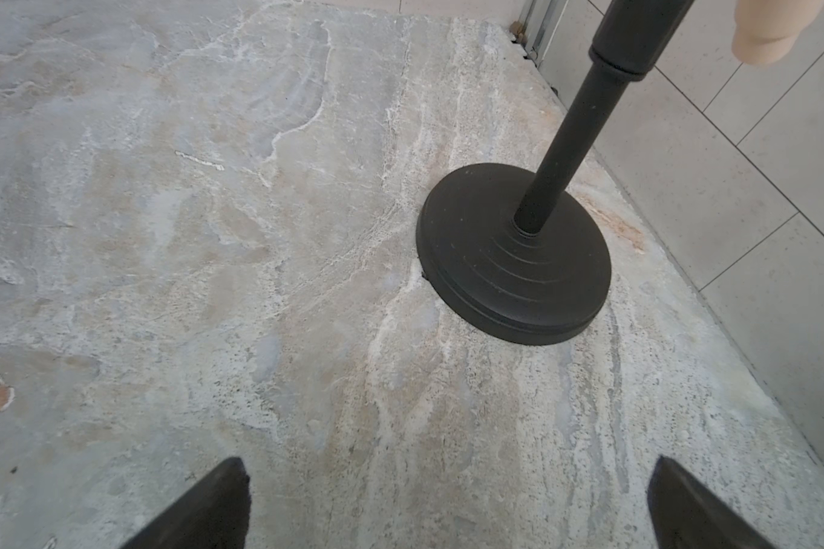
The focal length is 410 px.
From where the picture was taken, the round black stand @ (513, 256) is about 0.228 m away.
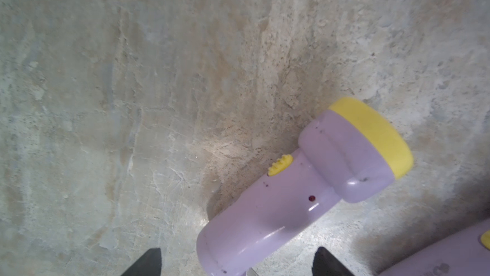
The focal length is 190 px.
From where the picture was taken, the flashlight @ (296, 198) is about 0.096 m away.
